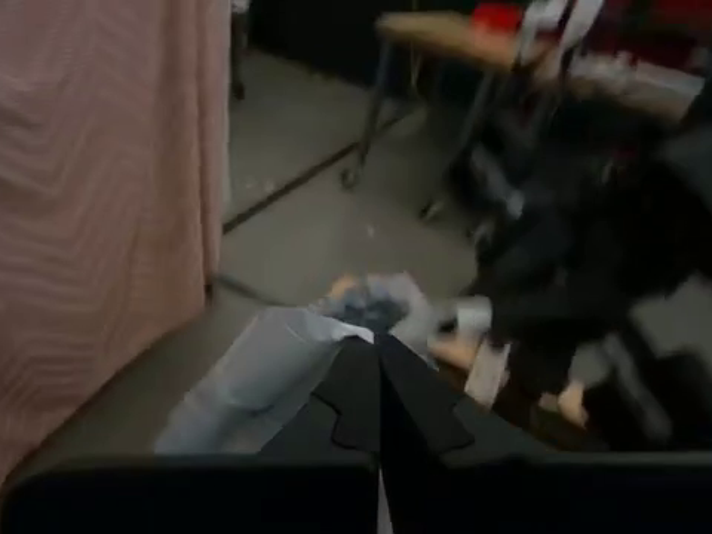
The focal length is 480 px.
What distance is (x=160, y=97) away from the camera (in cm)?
114.2

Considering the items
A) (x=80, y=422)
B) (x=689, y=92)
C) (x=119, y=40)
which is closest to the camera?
(x=119, y=40)

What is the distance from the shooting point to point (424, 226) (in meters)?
2.809

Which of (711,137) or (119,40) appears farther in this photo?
(119,40)

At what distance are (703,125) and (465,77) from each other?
370.6 centimetres

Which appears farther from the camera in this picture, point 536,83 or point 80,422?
point 536,83

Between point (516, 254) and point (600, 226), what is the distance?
0.047 m

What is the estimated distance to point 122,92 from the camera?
103.4cm

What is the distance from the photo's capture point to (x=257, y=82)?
167.42 inches

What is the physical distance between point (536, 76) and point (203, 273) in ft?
5.939

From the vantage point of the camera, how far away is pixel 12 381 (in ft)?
3.484

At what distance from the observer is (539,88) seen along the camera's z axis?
2.341 m

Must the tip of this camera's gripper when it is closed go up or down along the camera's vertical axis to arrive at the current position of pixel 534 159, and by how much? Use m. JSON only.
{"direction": "up", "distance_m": 0.077}

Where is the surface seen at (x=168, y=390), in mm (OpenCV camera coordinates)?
(-604, 399, 1512)

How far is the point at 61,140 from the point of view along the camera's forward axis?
948 mm

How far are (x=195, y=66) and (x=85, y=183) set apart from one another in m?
0.412

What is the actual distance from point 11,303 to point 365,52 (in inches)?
162.98

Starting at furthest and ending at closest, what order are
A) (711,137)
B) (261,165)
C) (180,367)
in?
1. (261,165)
2. (180,367)
3. (711,137)

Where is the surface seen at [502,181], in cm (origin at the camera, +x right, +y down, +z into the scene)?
(8.1, -4.8, 27.2)

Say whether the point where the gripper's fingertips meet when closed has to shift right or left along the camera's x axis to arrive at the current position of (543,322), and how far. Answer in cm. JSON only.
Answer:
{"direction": "right", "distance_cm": 8.3}

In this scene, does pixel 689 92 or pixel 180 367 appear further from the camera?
pixel 689 92

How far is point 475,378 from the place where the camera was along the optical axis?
0.817 meters

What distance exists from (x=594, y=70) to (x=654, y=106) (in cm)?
33.7

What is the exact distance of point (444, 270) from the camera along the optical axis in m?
2.488

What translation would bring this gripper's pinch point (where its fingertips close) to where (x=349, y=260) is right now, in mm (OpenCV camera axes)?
(-41, -52, 2276)

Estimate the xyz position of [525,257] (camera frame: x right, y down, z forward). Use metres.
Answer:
(0.084, -0.005, 0.242)

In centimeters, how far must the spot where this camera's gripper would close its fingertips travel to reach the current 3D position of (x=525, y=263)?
15.5
